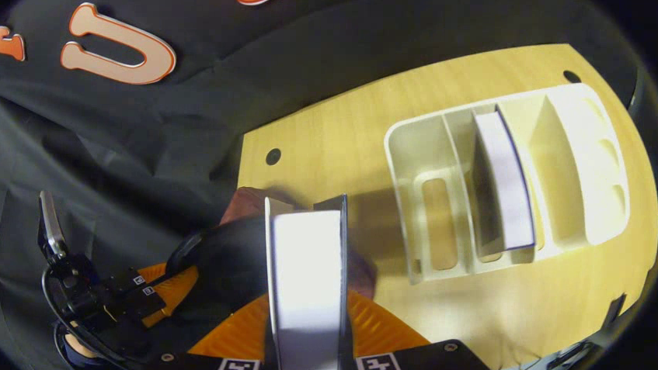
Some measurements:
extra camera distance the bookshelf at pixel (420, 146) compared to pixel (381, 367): 29.3 cm
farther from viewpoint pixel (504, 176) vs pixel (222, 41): Pixel (222, 41)
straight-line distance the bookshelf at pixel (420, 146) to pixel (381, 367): 34.3 cm
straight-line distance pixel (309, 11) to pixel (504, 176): 37.2 cm
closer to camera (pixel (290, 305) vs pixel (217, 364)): Pixel (217, 364)
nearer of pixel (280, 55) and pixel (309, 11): Pixel (309, 11)
